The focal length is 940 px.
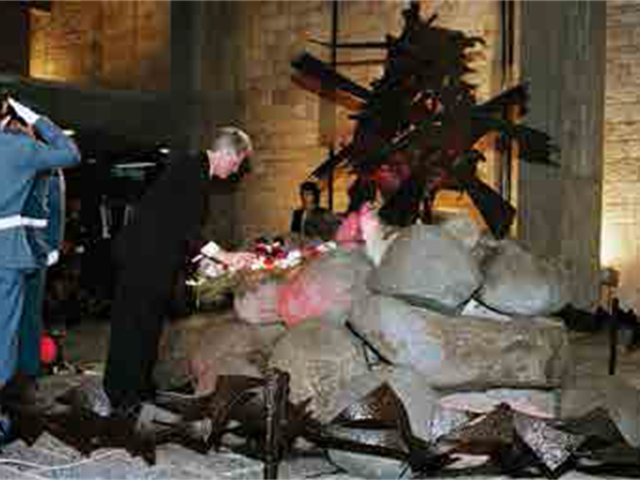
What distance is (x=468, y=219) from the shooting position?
5.44m

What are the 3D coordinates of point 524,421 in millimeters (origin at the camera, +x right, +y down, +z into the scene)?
(824, 733, 3809)

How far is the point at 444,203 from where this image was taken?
1033 centimetres

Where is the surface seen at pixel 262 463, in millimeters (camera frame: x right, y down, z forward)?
(-261, 1023, 4324)

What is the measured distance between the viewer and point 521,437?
3820mm

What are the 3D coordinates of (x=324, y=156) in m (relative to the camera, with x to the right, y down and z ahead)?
(0.06, -1.05, 11.88)

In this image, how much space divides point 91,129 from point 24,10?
5.00m

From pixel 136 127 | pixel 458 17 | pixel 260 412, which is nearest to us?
pixel 260 412

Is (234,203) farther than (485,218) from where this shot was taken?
Yes

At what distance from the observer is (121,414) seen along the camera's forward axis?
4535 mm

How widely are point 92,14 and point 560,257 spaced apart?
878 cm

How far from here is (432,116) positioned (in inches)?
240

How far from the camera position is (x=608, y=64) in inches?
468

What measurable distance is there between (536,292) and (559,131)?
578 cm

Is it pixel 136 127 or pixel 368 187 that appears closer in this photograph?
pixel 368 187

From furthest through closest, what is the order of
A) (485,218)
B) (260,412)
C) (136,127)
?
(136,127)
(485,218)
(260,412)

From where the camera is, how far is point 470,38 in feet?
21.8

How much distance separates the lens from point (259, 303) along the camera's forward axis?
5.56 m

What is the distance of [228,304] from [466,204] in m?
4.19

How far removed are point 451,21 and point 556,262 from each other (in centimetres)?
588

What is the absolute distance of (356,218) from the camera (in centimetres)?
564

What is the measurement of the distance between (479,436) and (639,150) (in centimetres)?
880

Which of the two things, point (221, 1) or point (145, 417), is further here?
point (221, 1)
